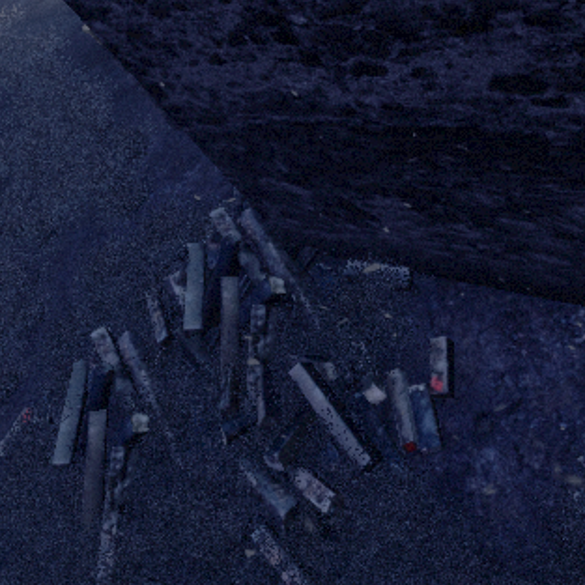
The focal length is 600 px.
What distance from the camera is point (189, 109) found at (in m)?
5.07

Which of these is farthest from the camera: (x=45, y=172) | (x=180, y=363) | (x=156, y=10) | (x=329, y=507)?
(x=45, y=172)

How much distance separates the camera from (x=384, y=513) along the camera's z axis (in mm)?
4930

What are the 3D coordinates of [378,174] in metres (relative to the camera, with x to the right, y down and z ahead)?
(0.68, -0.95, 4.61)

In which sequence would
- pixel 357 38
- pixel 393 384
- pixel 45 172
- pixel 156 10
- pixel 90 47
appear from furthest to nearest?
pixel 90 47, pixel 45 172, pixel 393 384, pixel 156 10, pixel 357 38

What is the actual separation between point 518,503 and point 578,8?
146 inches

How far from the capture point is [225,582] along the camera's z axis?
18.4 ft

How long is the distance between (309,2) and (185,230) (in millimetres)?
4896

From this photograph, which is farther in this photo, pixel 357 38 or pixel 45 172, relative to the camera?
pixel 45 172

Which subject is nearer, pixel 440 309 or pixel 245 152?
pixel 245 152

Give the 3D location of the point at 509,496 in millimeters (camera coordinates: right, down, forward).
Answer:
(1660, 1494, 4905)

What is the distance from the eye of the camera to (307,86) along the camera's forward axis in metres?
3.92

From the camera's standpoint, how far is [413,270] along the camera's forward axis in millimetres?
6138

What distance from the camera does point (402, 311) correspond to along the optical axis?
6.07m

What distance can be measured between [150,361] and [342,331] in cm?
231

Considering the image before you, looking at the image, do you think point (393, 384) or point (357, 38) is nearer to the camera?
point (357, 38)

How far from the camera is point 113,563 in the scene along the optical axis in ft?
19.8

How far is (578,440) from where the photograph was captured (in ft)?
15.8

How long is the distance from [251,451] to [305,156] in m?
2.74

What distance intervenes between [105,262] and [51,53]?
7.74 m

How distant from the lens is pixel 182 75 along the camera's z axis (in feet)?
15.0

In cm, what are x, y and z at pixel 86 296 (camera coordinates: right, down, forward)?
(-277, -2, 827)

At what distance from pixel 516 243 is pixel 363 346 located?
189cm
